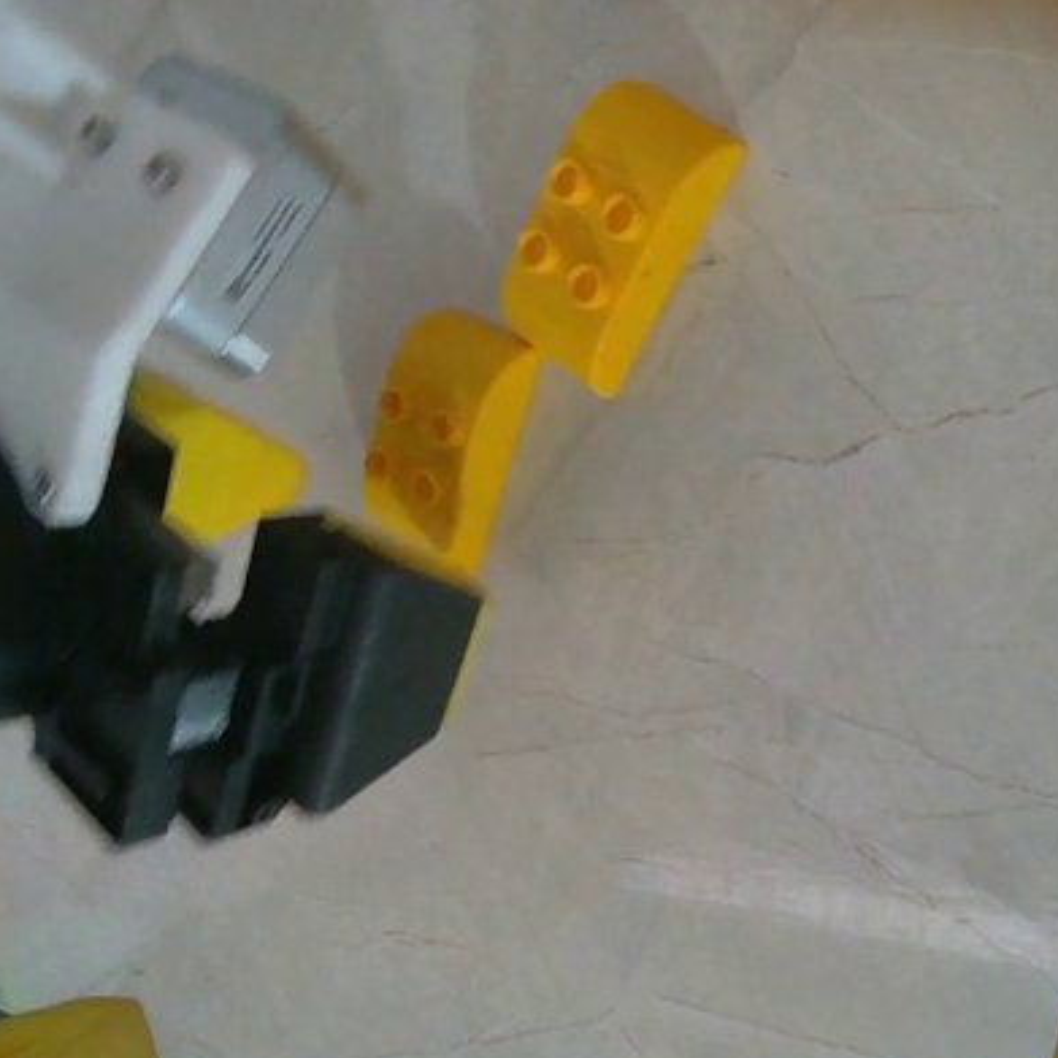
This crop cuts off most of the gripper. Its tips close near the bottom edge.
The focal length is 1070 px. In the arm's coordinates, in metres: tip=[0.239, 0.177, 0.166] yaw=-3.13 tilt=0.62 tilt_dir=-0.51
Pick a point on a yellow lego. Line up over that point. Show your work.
Yellow lego: pixel (642, 171)
Going straight down, the gripper lands at: (989, 706)
Error right in the image ≈ -0.070 m
Error up in the image ≈ 0.113 m
Image right, in the arm's axes = (cos(yaw), sin(yaw)) = (cos(-3.13), sin(-3.13)) = (-1.000, -0.012)
Image up, in the arm's axes = (-sin(yaw), cos(yaw)) = (0.012, -1.000)
Move = error right × image right + error up × image up = -0.070 × (-1.000, -0.012) + 0.113 × (0.012, -1.000) = (0.071, -0.112) m
Target = tip + move = (0.239, 0.177) + (0.071, -0.112) = (0.310, 0.065) m
Distance to move = √(0.071² + (-0.112)²) = 0.133 m
Lined up already (within 0.02 m)? 0.133 ≥ 0.02, so no
